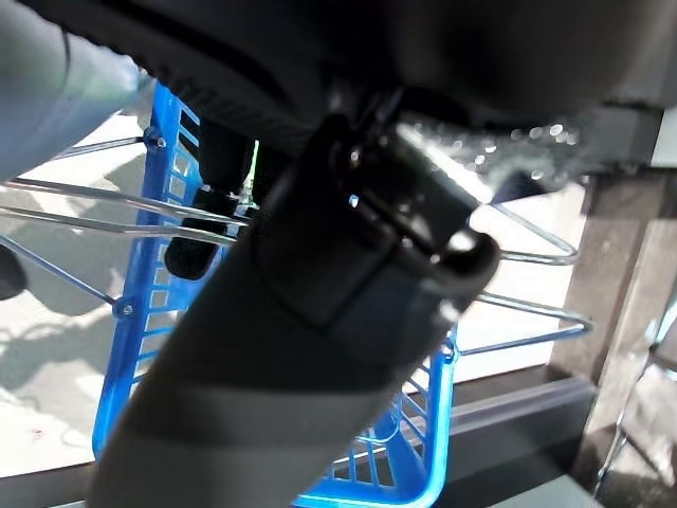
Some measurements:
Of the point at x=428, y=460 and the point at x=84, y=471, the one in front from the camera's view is the point at x=428, y=460.
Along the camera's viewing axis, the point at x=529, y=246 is 76.1 centimetres out.
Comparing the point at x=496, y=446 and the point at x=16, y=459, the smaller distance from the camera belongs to the point at x=16, y=459.
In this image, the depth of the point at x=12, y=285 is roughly 43.6 centimetres.
